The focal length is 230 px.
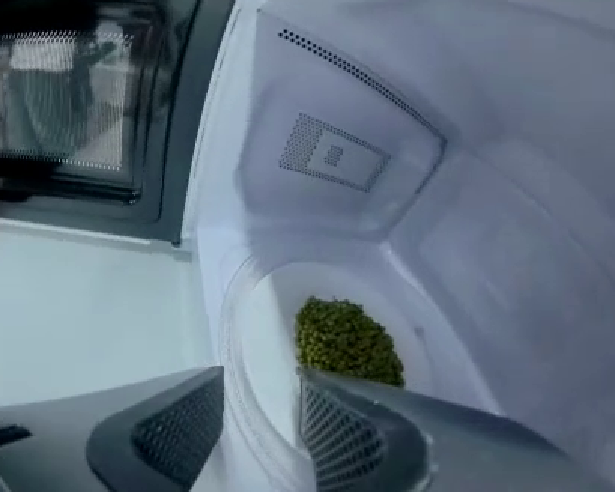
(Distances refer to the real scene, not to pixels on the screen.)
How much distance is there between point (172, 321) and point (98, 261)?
97 mm

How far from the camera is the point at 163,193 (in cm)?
18.4

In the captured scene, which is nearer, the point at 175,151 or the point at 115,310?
the point at 115,310

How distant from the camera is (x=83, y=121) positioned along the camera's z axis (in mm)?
123

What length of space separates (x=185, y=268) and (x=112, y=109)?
0.528 feet

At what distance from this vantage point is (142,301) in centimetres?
15.5

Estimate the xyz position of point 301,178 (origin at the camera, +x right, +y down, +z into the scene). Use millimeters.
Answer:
(-5, -70, 234)

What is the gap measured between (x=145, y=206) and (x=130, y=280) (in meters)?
0.074

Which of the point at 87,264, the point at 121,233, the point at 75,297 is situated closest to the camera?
the point at 75,297

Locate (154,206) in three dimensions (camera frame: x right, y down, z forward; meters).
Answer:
(-0.147, -0.040, 0.188)

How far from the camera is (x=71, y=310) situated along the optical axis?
11.5 centimetres

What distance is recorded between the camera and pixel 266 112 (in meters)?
0.168

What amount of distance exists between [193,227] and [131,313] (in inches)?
4.04

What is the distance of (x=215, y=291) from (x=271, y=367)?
0.218 ft

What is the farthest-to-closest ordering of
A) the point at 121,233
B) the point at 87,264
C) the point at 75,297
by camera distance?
the point at 121,233, the point at 87,264, the point at 75,297

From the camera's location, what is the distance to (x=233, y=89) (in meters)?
0.144

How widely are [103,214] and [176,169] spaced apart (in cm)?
9.4

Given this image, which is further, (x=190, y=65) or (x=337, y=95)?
(x=337, y=95)

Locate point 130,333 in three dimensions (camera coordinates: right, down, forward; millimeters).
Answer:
(-133, 66, 132)

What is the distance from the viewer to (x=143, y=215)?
18.8 centimetres

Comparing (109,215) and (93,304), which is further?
(109,215)

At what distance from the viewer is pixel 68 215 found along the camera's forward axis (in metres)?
0.152

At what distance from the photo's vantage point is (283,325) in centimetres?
14.9
